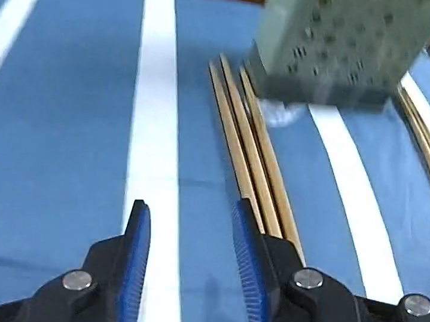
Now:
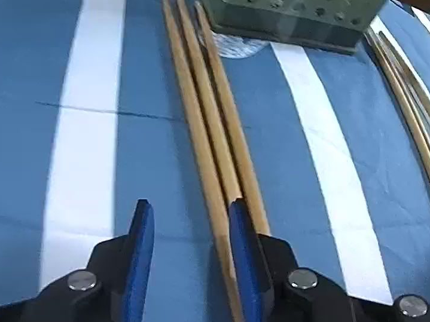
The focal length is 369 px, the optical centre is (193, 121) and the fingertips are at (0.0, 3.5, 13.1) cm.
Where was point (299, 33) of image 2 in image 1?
[334, 96]
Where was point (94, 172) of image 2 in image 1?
[160, 237]
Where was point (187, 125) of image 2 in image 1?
[239, 192]
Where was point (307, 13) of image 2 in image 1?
[342, 79]
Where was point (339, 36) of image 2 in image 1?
[370, 97]
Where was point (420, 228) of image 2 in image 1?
out of view
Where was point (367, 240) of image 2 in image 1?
[392, 284]
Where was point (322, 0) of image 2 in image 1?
[355, 67]
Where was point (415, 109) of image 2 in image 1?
out of view
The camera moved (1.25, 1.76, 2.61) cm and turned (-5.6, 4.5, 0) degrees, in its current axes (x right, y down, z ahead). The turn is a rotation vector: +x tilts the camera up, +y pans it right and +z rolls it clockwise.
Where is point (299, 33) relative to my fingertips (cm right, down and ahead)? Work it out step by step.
Same point in image 1: (334, 96)
Lens distortion: too large to triangulate
Depth ≈ 25.4 cm
Right of the camera ≈ 7.7 cm
Down from the camera ≈ -6.4 cm
Offset = (right, down, depth) - fingertips = (7.7, -6.4, 25.4) - (0.0, 3.5, 13.1) = (7.7, -9.9, 12.3) cm
Would closing now pinch that exact spot? no
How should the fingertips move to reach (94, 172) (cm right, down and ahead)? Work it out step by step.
Same point in image 1: (160, 237)
Lens distortion: small
Without the rotation = (160, 237) rotated by (5.6, -4.5, 0) degrees = (132, 199)
Parallax in x = 132 - 94 = 38 px
Pixels from centre = 132 - 193 = -61 px
Depth = (focal length * move right - pixels from centre * move ahead) / parallax = (369 * 1.25 - (-61) * 2.61) / 38 = (461.25 - (-159.21)) / 38 = 620.46 / 38 = 16.3 cm
Right of the camera = (x - centre x) * depth / focal length = (94 - 193) * 16.3 / 369 = -4.4 cm
Down from the camera = (y - centre y) * depth / focal length = (172 - 121) * 16.3 / 369 = 2.3 cm
Offset = (right, down, depth) - fingertips = (-4.4, 2.3, 16.3) - (0.0, 3.5, 13.1) = (-4.4, -1.2, 3.2) cm
Would closing now pinch that exact spot? no
